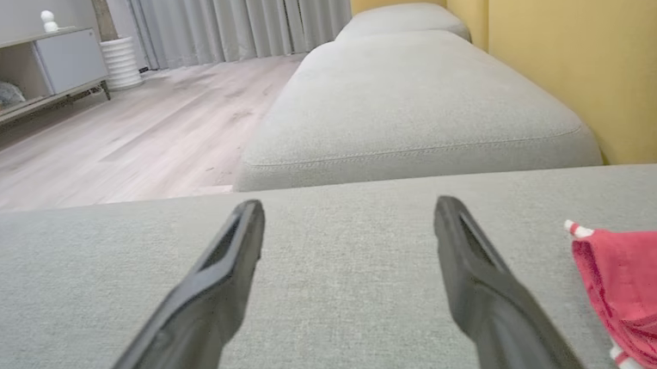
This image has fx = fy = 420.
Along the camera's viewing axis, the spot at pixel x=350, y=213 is 0.37 metres out.
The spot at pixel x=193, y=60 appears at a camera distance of 3.93 metres.
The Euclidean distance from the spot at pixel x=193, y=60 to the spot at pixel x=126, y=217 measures 3.81 metres.
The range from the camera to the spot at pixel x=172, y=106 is 2.54 metres.
